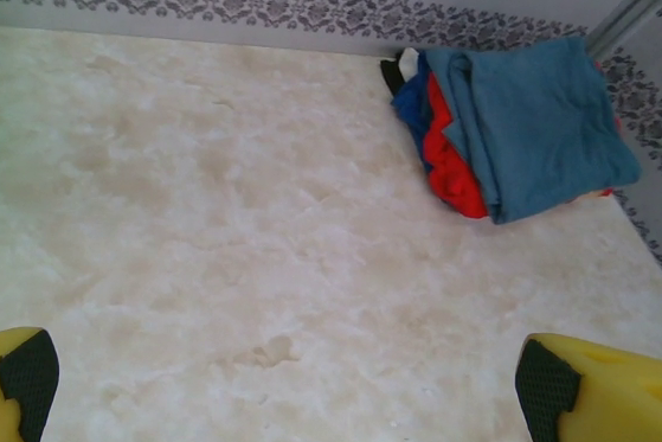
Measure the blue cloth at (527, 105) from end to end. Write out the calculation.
True size ≈ 19.3 cm
Edge pixels: (510, 53), (559, 202)
Size in the image = √((559 - 510)² + (202 - 53)²) = 157 px
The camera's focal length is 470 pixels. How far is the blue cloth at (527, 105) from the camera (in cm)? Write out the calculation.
Distance from the camera = focal length · true size / size in the image = 470 · 19.3 / 157 = 57.8 cm
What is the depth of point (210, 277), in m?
0.461
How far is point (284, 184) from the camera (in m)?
0.550
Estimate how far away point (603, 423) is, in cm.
7.1
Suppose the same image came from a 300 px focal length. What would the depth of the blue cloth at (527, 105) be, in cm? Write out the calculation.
Distance from the camera = focal length · true size / size in the image = 300 · 19.3 / 157 = 36.9 cm
